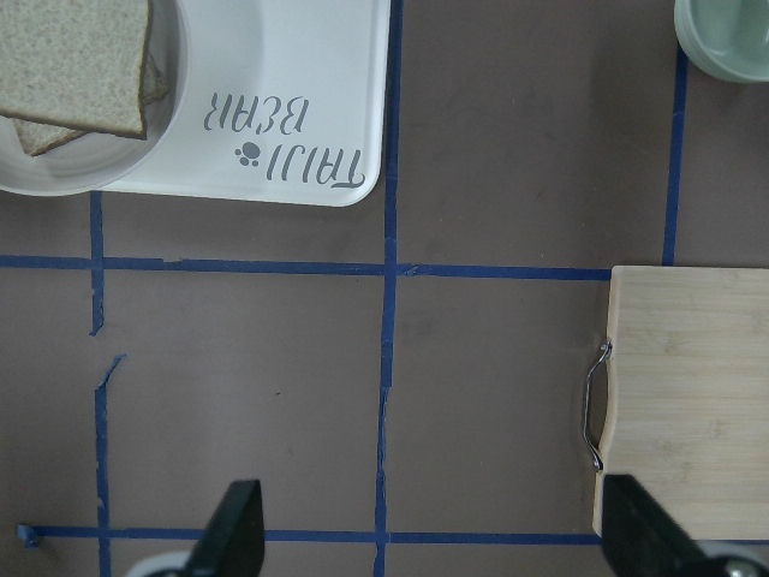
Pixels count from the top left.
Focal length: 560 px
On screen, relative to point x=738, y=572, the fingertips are higher.
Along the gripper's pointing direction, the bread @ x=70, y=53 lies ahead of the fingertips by 22.1 centimetres.
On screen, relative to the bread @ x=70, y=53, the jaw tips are lower.
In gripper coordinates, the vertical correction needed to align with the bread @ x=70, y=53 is 19.3 centimetres up.
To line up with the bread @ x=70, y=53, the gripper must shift left.
